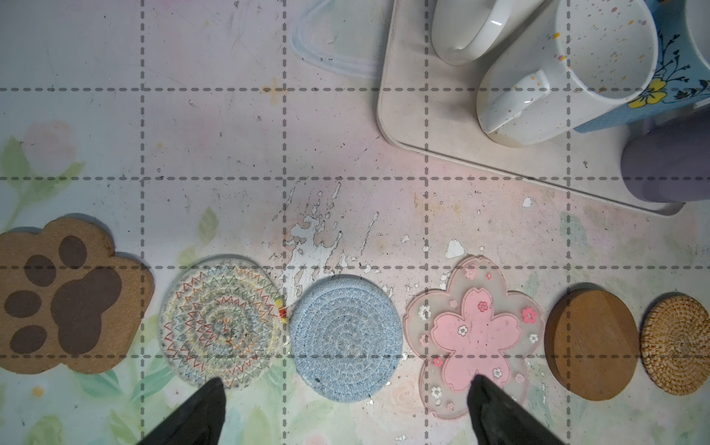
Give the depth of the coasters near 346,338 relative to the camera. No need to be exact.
Approx. 0.23m.

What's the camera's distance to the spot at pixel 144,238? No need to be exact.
Approx. 0.21m.

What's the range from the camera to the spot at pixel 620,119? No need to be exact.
Approx. 0.25m.

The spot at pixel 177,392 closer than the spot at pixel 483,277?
Yes.

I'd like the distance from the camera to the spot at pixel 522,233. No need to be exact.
Approx. 0.27m.

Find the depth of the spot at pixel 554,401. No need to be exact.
Approx. 0.27m.

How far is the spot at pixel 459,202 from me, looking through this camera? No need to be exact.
Approx. 0.26m.

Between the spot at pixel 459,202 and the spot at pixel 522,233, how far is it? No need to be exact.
Approx. 0.08m.

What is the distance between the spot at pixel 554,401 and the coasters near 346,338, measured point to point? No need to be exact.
Approx. 0.24m.

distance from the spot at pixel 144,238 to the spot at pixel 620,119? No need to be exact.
Approx. 0.45m.

